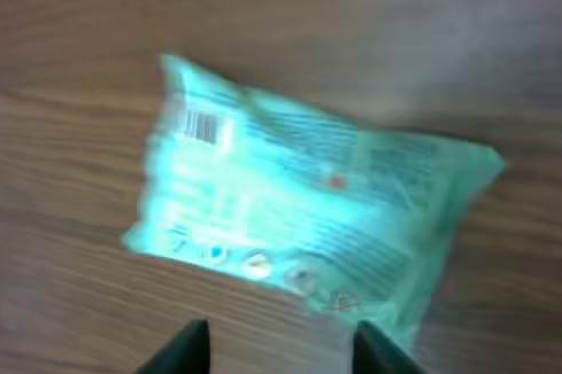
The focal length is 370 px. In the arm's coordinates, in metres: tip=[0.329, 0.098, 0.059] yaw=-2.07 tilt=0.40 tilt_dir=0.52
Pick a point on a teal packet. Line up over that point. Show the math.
Teal packet: pixel (301, 207)
Where the gripper would land: (335, 255)
Offset right in the picture: about -0.015 m
Offset up in the picture: about 0.020 m
Picture right, in the arm's axes = (cos(yaw), sin(yaw)) = (cos(-2.07), sin(-2.07)) = (-0.479, -0.878)
Picture up, in the arm's axes = (-sin(yaw), cos(yaw)) = (0.878, -0.479)
Move = offset right * picture right + offset up * picture up = -0.015 * (-0.479, -0.878) + 0.020 * (0.878, -0.479) = (0.025, 0.004) m
Target = tip + move = (0.329, 0.098) + (0.025, 0.004) = (0.354, 0.102) m
Length of the move = sqrt(0.025^2 + 0.004^2) = 0.025 m
Lined up before moving (within 0.02 m)? 0.025 >= 0.02, so no
